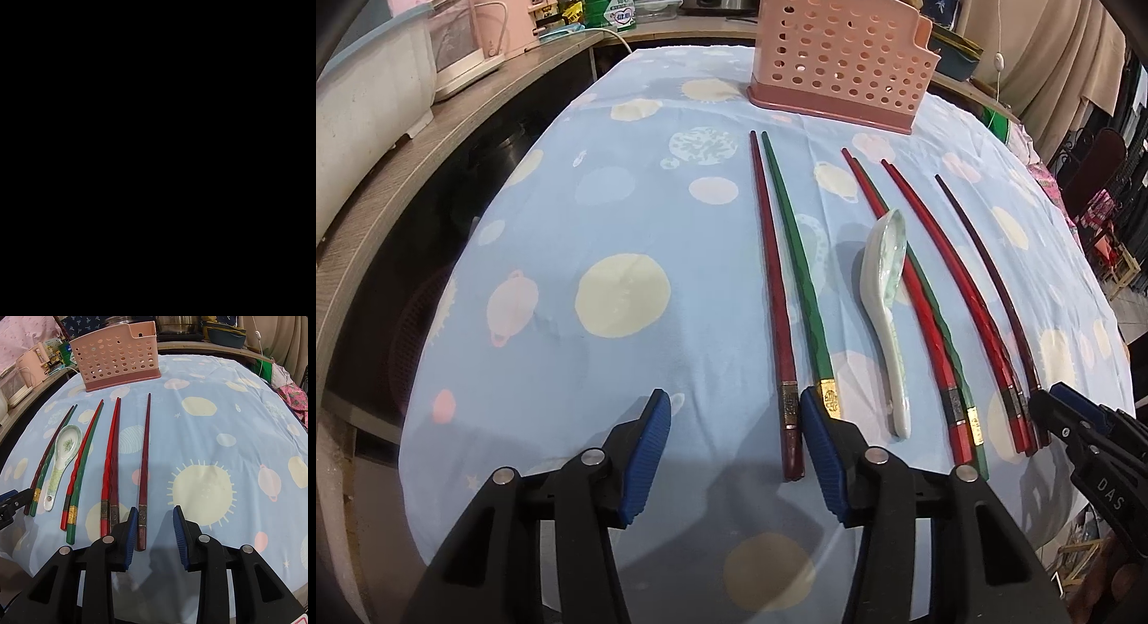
Query: please estimate depth for the blue patterned cloth at (225, 422)
(in cm)
Result: 17.5 cm
Query: From the camera, how far is the white ceramic spoon at (64, 453), in cm?
Result: 17.6 cm
Query: Where along the depth axis is the pink perforated utensil holder at (116, 354), counting from the camera, in cm?
Result: 22.7 cm
Query: How far apart, point to point, are pixel (85, 517) and the pink perforated utensil holder at (116, 354), in cm?
Result: 30.3 cm
Query: Along the optical axis, what's the offset from pixel (235, 534) to pixel (103, 397), in cm?
Result: 15.5 cm
